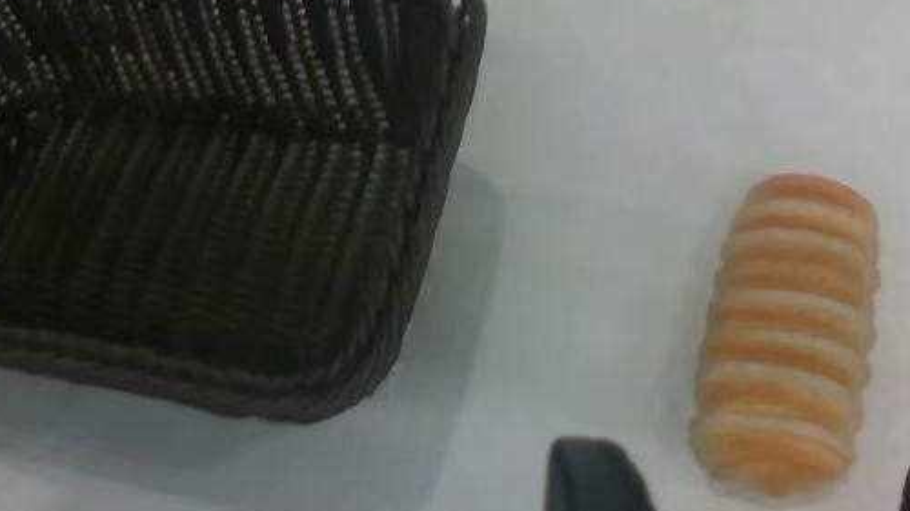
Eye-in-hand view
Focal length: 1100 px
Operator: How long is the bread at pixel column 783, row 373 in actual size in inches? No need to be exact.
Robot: Around 5 inches.
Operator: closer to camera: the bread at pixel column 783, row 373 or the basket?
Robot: The bread.
